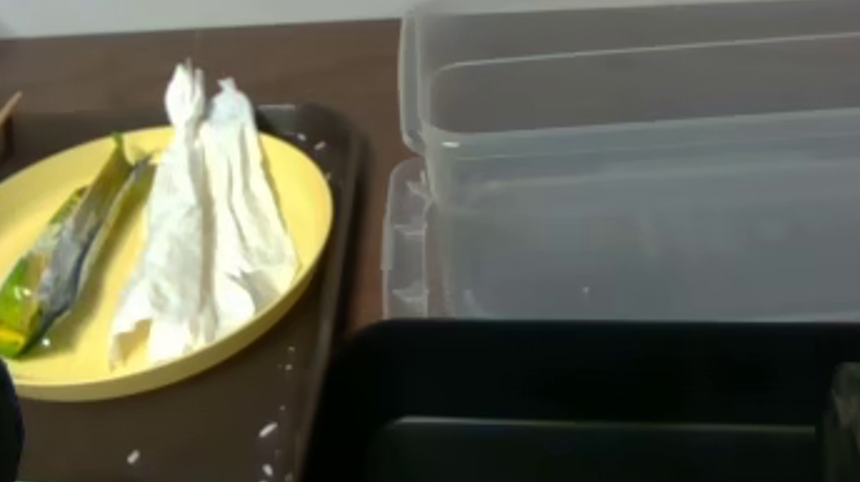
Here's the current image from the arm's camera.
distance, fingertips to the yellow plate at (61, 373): 27.0 centimetres
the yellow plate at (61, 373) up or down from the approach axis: down
